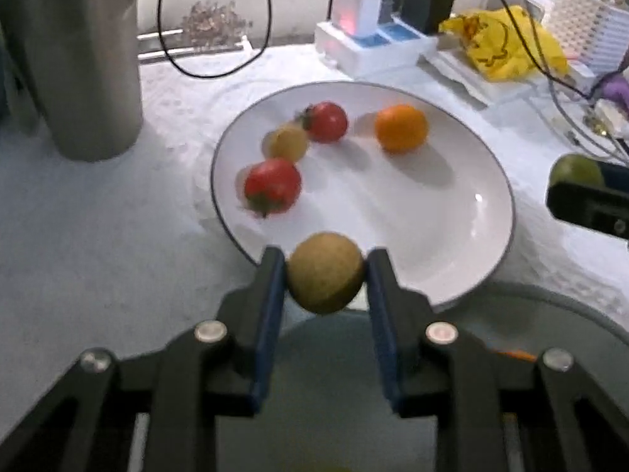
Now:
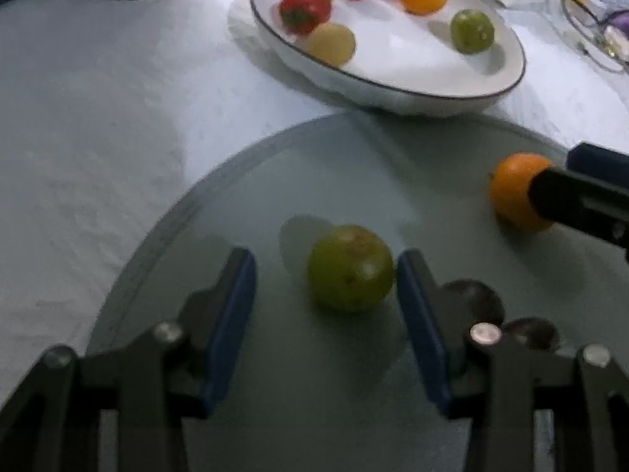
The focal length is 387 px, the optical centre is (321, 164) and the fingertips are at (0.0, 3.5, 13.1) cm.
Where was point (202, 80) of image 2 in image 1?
[172, 282]
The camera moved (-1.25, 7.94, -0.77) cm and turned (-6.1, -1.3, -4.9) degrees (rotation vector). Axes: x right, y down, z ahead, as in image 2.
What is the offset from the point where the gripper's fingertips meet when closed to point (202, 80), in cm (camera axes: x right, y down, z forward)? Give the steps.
Match in image 1: (172, 282)
Lens distortion: too large to triangulate
Estimated depth ≈ 19.3 cm
Right of the camera ≈ -6.3 cm
Down from the camera ≈ -4.4 cm
From the fingertips = (right, down, depth) − fingertips = (-6.3, -4.4, 19.3) − (0.0, 3.5, 13.1) = (-6.3, -7.9, 6.2) cm
Is that point where the fingertips would close? no
